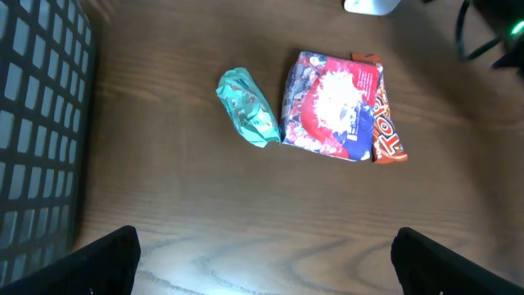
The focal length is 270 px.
Q: The red snack packet located at [388, 148] is how far from the camera, in m? Number only.
A: 0.391
Q: Before grasping the red snack packet located at [388, 148], should you move the gripper right?
A: yes
